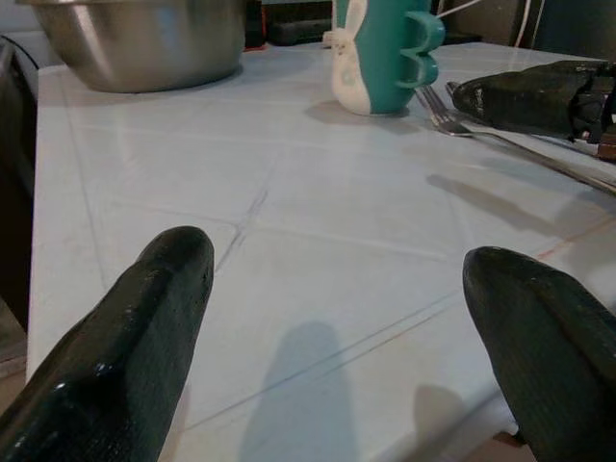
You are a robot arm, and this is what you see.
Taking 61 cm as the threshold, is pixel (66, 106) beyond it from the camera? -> Nope
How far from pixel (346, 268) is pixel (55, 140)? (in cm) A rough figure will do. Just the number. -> 29
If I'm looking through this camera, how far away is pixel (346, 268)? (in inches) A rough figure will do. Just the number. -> 7
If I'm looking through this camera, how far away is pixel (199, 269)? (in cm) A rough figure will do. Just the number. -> 9
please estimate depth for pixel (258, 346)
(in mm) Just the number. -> 138
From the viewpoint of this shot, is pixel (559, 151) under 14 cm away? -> Nope
